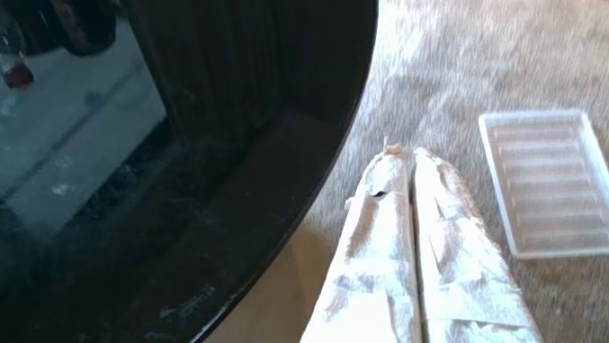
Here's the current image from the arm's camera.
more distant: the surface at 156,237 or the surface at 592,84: surface at 592,84
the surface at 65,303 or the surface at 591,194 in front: surface at 65,303
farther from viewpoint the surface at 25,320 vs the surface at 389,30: surface at 389,30
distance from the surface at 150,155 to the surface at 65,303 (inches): 5
